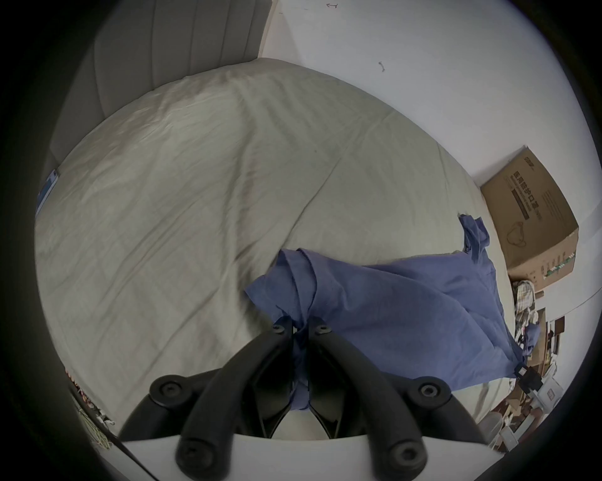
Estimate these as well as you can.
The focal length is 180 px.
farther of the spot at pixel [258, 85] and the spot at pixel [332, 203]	The spot at pixel [258, 85].
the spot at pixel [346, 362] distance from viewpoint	6.1 cm.
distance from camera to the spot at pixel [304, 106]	36.5 cm.
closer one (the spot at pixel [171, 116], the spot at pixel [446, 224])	The spot at pixel [171, 116].
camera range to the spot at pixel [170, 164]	19.9 cm.
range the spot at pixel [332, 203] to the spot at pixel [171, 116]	37.3 cm.
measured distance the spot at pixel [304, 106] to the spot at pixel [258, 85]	16.5 cm.
